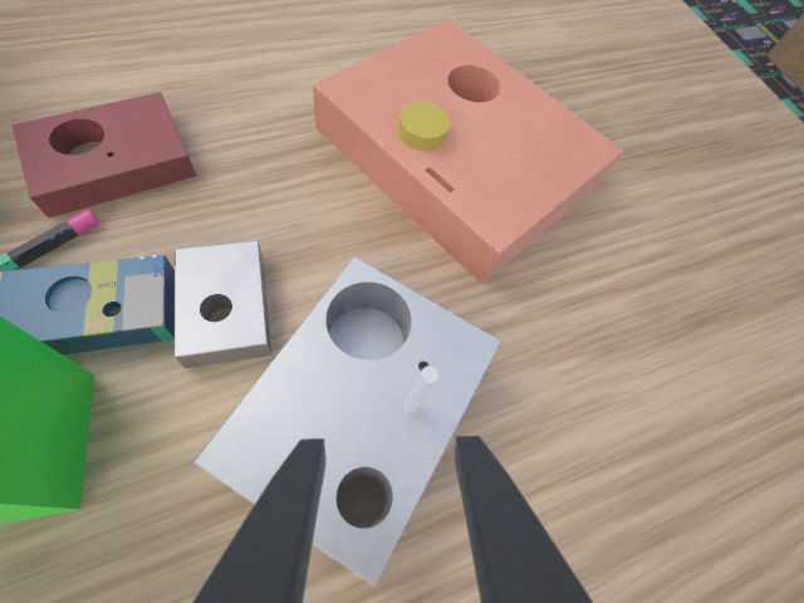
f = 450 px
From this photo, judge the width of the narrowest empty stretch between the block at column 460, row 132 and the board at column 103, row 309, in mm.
142

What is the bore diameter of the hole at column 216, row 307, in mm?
17

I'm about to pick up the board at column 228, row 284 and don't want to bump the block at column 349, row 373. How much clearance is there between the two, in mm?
15

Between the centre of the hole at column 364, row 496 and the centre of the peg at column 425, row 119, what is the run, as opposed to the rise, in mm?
224

